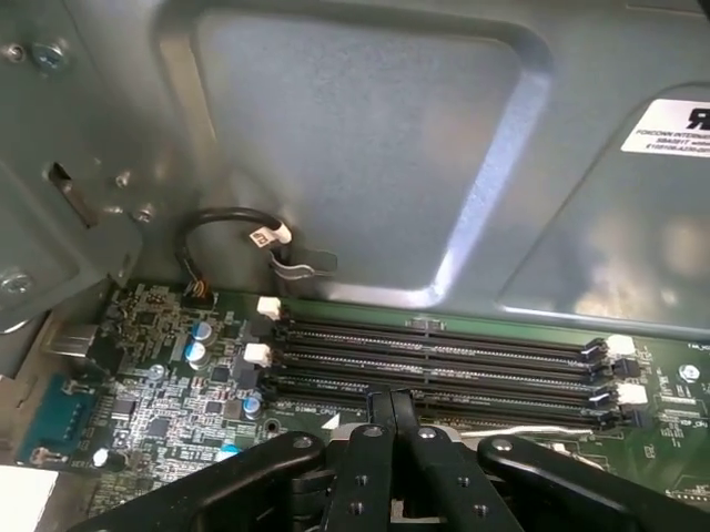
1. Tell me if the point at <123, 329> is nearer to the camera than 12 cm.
nope
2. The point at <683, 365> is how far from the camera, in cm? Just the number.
19.3
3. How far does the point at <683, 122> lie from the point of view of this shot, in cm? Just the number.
10.5
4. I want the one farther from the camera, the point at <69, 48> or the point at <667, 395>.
point at <667, 395>
